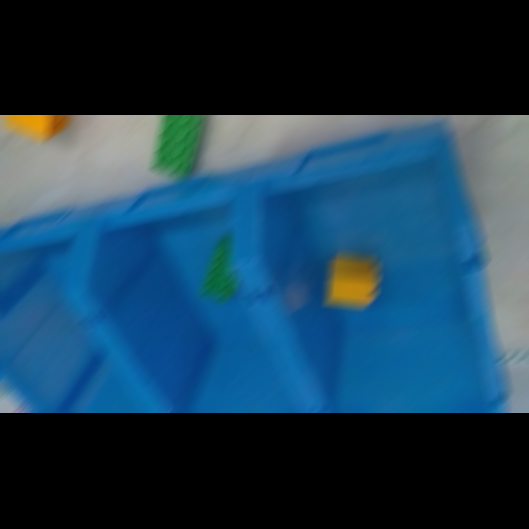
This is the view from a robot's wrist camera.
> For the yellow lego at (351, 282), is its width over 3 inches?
No
